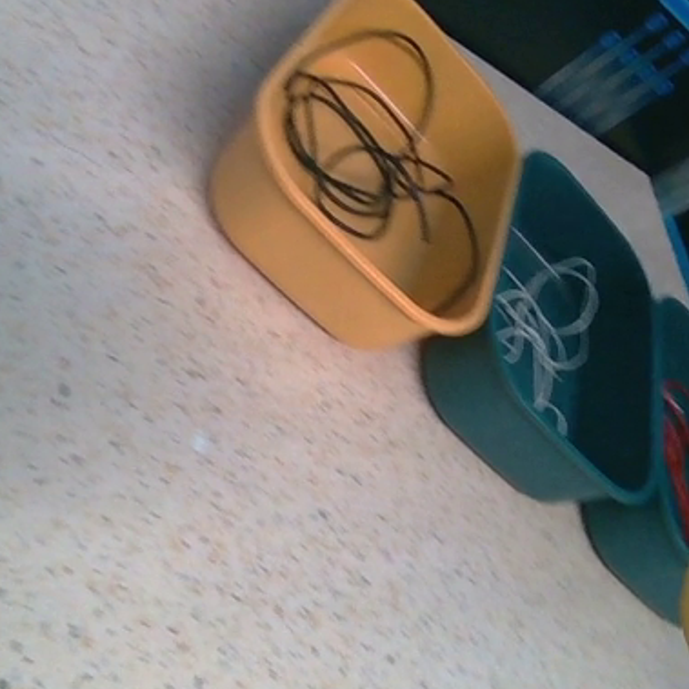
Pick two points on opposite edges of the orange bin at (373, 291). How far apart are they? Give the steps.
Real size ≈ 16.6 cm
Opposite edges: (269, 72), (494, 285)
Apparent size = √((494 - 269)² + (285 - 72)²) = 310 px
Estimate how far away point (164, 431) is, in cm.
30.2
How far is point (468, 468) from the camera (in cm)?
42.4
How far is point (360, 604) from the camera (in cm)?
33.3
